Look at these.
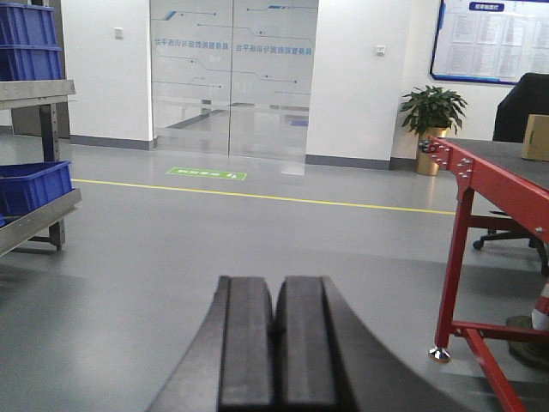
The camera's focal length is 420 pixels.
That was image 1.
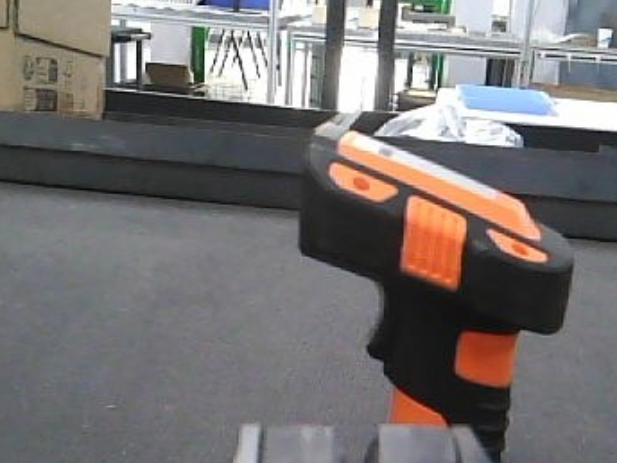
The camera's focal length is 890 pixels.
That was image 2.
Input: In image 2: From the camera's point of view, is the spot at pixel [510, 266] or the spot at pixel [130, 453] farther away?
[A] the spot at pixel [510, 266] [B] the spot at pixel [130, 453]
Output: B
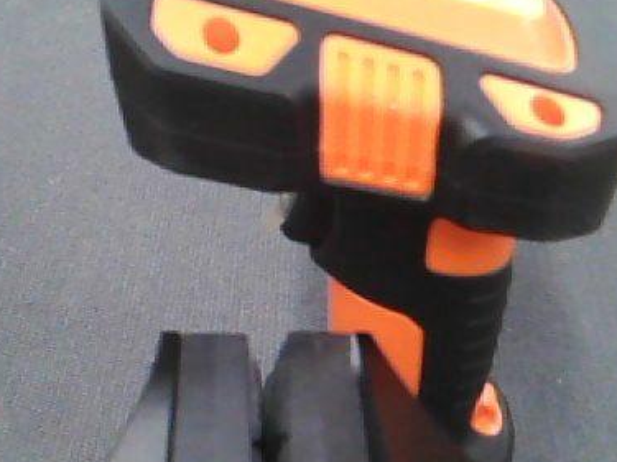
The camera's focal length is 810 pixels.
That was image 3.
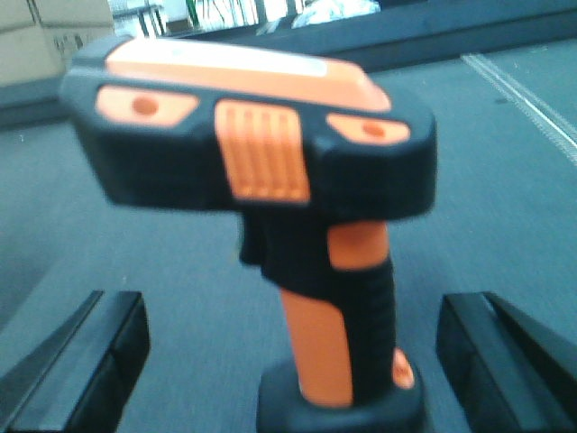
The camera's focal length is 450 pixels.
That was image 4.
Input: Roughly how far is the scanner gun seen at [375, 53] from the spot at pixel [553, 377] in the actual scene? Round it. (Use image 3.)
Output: 0.2 m.
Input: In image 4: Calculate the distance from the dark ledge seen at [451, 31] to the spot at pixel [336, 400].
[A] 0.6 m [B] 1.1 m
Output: A
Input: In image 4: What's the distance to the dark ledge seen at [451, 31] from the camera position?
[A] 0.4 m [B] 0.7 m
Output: B
